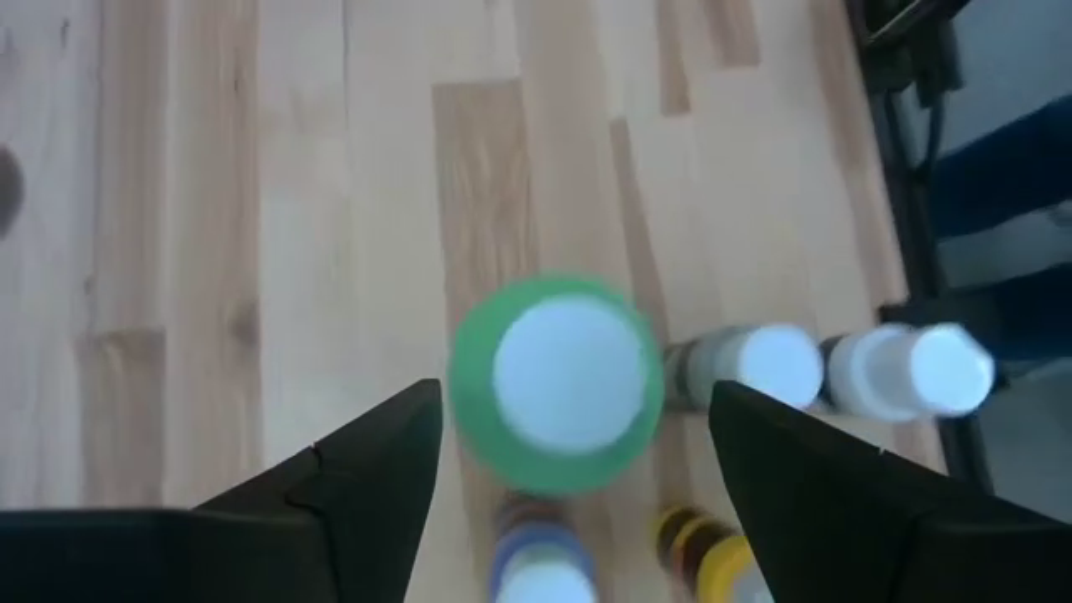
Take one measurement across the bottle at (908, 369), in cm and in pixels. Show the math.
True size ≈ 3.0 cm
Opposite edges: (908, 327), (908, 419)
Apparent size = 419 - 327 = 92 px
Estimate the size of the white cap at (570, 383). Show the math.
True size ≈ 2.7 cm
Opposite edges: (558, 296), (581, 452)
Apparent size = sqrt((581 - 558)^2 + (452 - 296)^2) = 158 px
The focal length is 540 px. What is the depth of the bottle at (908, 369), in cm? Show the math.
Depth = focal length * true size / apparent size = 540 * 3.0 / 92 = 17.6 cm
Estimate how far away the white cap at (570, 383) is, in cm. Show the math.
Depth = focal length * true size / apparent size = 540 * 2.7 / 158 = 9.2 cm
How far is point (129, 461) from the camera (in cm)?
23.9
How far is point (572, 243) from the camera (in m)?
0.269
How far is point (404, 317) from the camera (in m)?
0.257
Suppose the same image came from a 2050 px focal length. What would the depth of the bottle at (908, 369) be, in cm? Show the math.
Depth = focal length * true size / apparent size = 2050 * 3.0 / 92 = 66.8 cm
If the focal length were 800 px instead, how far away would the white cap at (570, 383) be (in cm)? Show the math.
Depth = focal length * true size / apparent size = 800 * 2.7 / 158 = 13.7 cm
